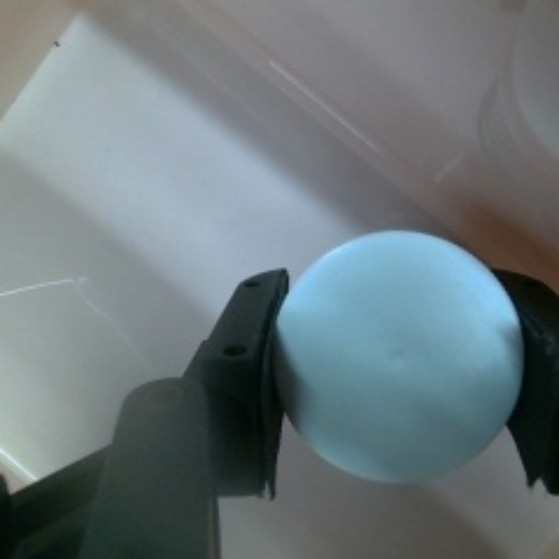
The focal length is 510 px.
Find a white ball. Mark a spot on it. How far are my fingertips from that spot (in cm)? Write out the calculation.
Where the fingertips would meet: at (383, 308), depth ~ 11.2 cm
White ball: at (401, 338), depth ~ 8.2 cm
Ahead = object depth - fingertip depth = 8.2 - 11.2 = -3.0 cm
Right of the fingertips ~ 0.1 cm
Down from the fingertips ~ 0.3 cm
Total distance = sqrt(ahead**2 + right**2 + down**2) = sqrt((-3.0)**2 + 0.1**2 + 0.3**2) = 3.0 cm
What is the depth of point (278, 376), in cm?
8.5
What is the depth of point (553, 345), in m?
0.075
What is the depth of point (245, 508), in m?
0.156
